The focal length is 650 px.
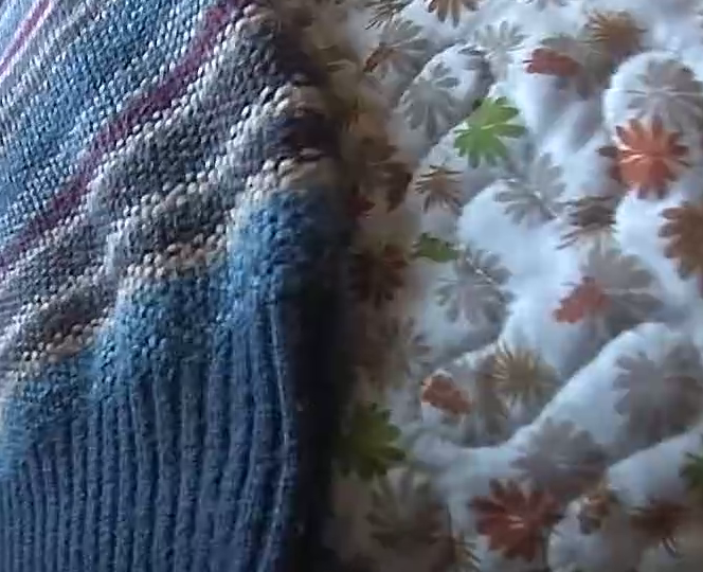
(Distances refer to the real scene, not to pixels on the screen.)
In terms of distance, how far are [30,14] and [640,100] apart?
0.811 ft

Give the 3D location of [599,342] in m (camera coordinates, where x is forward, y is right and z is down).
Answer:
(0.101, 0.041, 0.007)

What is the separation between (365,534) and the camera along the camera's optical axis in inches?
4.52

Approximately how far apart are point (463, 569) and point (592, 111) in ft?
0.273

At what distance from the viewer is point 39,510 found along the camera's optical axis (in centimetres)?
17.6

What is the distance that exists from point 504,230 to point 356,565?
2.66 inches

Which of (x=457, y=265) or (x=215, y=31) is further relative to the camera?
(x=215, y=31)

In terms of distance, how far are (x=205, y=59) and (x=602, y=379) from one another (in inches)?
4.74

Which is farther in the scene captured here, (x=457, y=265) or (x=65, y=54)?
(x=65, y=54)

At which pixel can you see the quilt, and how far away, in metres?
(646,229), 0.098 metres

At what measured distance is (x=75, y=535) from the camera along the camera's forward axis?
159mm

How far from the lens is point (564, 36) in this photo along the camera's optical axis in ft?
0.373

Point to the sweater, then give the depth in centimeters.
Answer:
[83, 303], 17.8 centimeters

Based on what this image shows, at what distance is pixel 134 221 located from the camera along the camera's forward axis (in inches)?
6.59

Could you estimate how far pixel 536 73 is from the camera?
0.382 ft

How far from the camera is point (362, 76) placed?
14.2 cm

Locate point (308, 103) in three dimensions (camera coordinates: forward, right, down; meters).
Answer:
(0.136, -0.007, -0.039)

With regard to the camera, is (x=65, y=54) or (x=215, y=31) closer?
(x=215, y=31)

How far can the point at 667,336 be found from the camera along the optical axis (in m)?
0.094
